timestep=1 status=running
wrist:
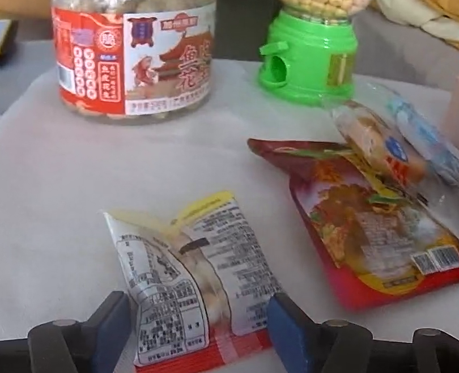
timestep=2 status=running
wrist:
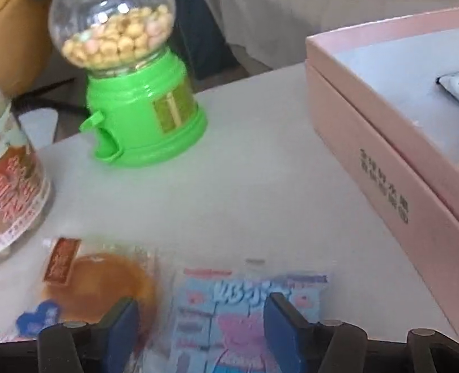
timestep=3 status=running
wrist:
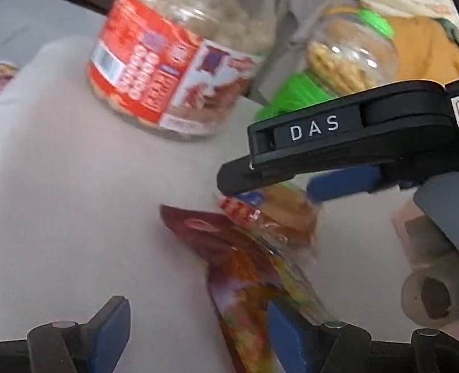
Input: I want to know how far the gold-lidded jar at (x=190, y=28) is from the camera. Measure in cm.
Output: 25.0
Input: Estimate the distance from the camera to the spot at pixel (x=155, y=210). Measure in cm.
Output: 23.1
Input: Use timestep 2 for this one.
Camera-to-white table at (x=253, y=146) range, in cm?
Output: 28.6
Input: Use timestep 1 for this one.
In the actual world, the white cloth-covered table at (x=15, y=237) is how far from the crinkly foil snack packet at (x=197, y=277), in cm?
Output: 10.1
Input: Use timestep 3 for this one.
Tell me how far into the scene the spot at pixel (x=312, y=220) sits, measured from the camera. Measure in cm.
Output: 26.9
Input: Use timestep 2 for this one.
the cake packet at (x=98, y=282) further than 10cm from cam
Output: yes
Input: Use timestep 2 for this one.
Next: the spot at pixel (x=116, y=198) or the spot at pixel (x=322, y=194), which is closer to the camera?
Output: spot at pixel (x=322, y=194)
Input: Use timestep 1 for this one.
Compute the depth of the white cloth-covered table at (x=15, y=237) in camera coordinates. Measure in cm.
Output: 18.6
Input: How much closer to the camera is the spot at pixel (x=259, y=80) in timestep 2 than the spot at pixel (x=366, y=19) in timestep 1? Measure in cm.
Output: 71.3
